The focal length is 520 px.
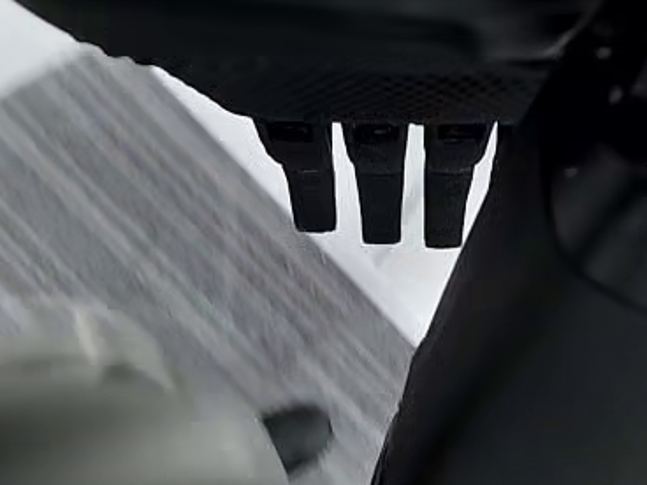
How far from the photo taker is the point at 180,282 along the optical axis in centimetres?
60.1

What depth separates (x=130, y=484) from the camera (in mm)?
117

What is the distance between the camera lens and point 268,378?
0.57 metres

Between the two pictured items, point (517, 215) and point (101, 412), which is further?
point (101, 412)

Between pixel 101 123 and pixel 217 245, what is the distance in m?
0.19

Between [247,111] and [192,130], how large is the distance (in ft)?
1.95

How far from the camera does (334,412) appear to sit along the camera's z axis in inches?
22.09

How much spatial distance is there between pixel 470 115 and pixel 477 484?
51 mm

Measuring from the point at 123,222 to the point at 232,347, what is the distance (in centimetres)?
18.1

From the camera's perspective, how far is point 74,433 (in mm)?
127

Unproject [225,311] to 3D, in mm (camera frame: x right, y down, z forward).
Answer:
(-103, 76, 592)

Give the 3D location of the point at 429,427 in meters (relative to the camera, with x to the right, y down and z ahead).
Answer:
(0.012, 0.021, 0.056)

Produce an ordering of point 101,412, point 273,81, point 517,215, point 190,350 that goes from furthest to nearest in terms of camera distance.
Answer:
point 190,350 > point 101,412 > point 273,81 > point 517,215

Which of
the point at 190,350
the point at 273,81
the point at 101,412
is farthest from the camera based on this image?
the point at 190,350

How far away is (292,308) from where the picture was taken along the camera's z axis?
0.59m

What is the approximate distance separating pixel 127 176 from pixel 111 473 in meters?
0.55

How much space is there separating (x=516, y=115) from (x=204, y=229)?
567mm

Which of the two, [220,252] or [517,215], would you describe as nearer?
[517,215]

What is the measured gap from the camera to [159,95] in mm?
661

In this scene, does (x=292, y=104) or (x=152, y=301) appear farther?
(x=152, y=301)

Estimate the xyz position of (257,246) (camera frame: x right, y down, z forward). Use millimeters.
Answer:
(-72, 5, 615)

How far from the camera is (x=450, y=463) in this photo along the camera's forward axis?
5.5 centimetres

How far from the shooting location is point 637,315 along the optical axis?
0.134 ft
